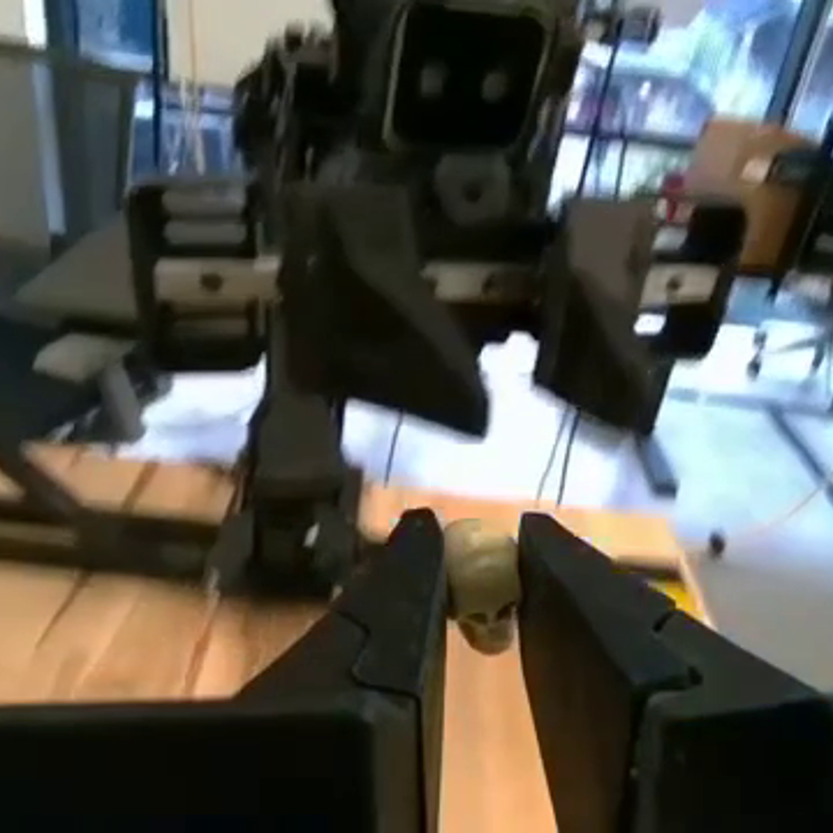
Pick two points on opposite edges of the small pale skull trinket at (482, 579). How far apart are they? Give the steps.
Physical size ~ 2.0 cm
Edge pixels: (479, 520), (486, 654)
Size in the image = sqrt((486 - 479)**2 + (654 - 520)**2) = 134 px
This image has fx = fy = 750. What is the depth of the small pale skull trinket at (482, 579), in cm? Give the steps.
Depth = focal length * physical size / size in the image = 750 * 2.0 / 134 = 11.2 cm
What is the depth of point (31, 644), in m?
0.582
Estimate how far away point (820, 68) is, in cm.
323.8
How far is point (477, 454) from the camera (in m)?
2.501
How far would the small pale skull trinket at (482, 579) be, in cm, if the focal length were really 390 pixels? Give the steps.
Depth = focal length * physical size / size in the image = 390 * 2.0 / 134 = 5.8 cm
